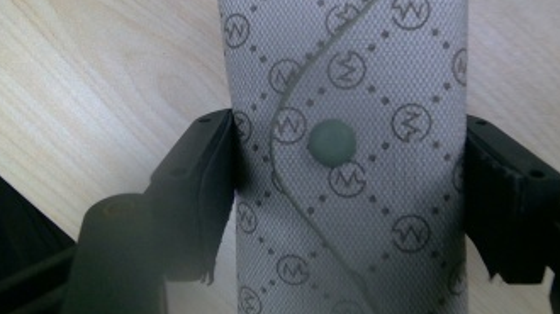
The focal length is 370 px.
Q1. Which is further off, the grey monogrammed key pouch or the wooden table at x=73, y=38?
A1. the wooden table

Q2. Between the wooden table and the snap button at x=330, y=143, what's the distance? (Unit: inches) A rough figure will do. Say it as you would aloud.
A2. four inches

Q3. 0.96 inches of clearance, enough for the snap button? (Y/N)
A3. Y

